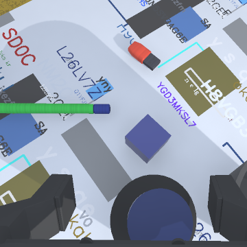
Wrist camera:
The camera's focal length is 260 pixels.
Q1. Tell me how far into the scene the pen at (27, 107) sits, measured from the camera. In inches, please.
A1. 9.1

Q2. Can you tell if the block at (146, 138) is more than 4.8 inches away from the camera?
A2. yes

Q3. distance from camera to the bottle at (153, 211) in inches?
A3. 4.7

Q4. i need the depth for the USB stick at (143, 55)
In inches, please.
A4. 9.6

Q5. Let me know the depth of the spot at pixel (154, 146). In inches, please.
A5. 8.0

